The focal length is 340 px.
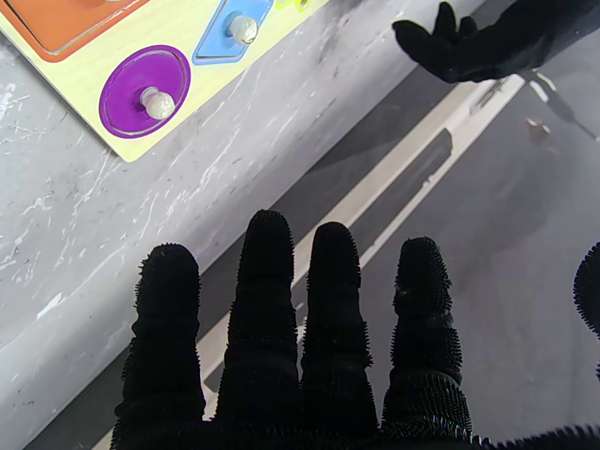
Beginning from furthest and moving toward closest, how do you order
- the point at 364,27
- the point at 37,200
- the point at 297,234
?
1. the point at 297,234
2. the point at 364,27
3. the point at 37,200

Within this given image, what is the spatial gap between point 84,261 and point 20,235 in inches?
2.48

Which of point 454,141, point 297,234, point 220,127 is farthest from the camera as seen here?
point 454,141

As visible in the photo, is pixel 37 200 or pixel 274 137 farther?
pixel 274 137

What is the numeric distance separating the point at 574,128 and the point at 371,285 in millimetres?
581

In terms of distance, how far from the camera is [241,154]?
1.020 ft

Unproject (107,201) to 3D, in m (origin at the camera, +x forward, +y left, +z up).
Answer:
(0.208, 0.110, 0.013)

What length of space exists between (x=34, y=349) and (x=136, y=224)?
0.118 m

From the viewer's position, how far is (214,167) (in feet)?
0.945

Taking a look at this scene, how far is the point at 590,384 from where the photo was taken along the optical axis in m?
0.549

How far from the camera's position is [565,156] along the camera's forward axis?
0.658 m

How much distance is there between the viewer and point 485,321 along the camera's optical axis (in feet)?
1.809

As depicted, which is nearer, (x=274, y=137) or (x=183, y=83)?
(x=183, y=83)

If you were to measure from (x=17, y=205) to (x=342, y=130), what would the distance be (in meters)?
0.458

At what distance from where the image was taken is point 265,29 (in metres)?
0.203

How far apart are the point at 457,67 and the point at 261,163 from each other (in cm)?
20.6

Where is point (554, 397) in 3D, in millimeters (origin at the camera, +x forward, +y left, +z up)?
(535, -433, -293)

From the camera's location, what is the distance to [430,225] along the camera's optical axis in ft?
1.886

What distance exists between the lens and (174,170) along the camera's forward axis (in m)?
0.242

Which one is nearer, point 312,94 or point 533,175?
point 312,94

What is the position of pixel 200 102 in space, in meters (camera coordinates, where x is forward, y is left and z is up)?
(0.204, 0.057, 0.070)

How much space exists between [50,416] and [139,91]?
1.289 feet

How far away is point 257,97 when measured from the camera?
261mm
